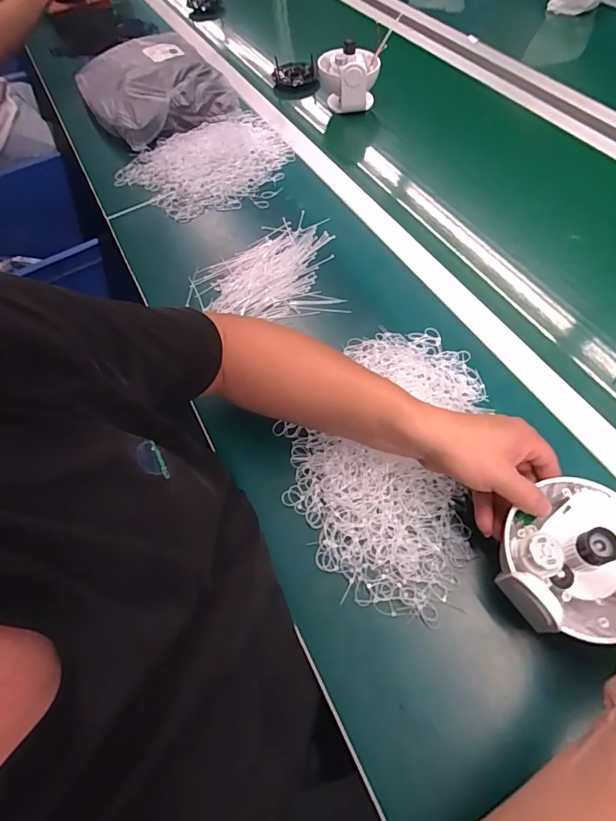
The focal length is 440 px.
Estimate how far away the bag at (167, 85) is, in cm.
89.0
